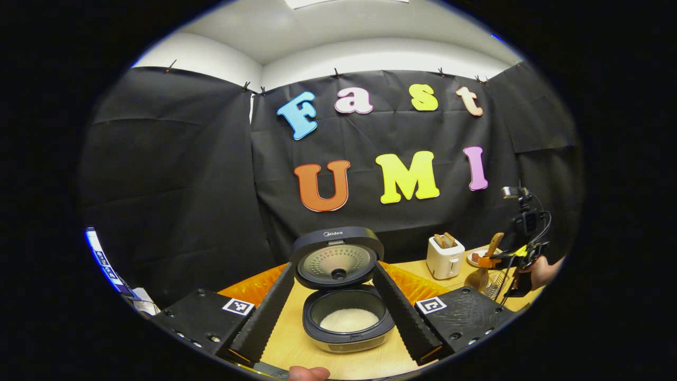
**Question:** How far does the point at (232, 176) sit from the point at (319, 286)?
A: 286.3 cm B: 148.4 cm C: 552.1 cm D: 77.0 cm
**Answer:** D

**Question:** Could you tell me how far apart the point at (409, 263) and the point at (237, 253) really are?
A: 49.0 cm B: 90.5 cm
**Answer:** B

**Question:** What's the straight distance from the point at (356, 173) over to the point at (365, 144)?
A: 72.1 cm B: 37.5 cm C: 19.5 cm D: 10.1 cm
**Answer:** C

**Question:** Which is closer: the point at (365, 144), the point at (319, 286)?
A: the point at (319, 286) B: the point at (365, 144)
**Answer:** A

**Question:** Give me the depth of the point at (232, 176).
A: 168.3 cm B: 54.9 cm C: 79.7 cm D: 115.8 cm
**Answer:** C

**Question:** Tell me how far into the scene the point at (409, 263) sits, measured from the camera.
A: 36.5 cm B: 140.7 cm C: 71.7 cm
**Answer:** C

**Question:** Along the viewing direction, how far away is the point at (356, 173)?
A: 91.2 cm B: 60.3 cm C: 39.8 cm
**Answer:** A

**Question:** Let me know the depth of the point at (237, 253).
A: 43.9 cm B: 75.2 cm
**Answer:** B

